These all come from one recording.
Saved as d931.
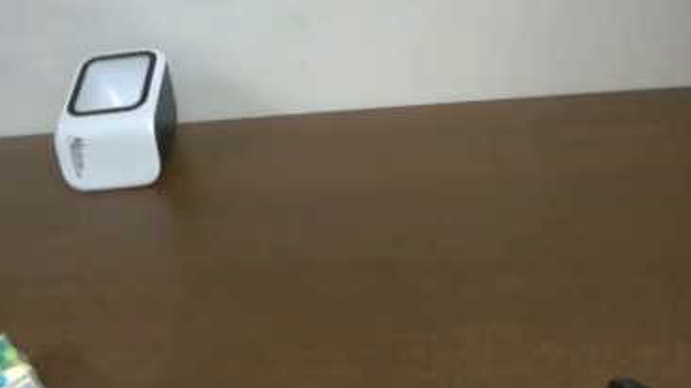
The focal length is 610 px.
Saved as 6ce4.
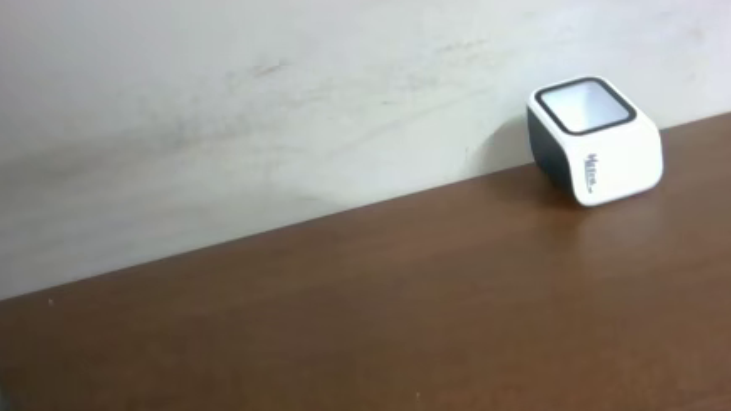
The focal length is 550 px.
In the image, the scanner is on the right.
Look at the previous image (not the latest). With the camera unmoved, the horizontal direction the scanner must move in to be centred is right.
